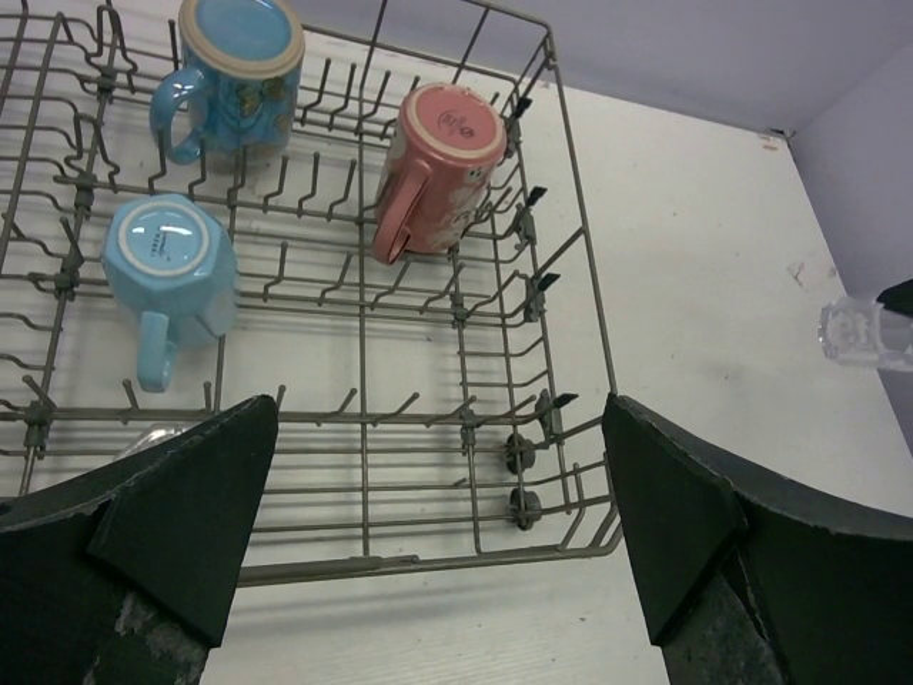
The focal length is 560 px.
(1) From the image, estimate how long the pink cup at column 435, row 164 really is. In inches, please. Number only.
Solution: 5.5
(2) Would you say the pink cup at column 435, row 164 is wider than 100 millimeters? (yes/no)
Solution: No
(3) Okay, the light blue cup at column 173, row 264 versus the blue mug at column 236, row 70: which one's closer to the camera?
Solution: light blue cup
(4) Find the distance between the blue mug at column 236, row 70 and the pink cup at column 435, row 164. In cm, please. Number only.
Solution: 15.0
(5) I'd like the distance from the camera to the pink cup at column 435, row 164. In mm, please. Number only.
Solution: 406
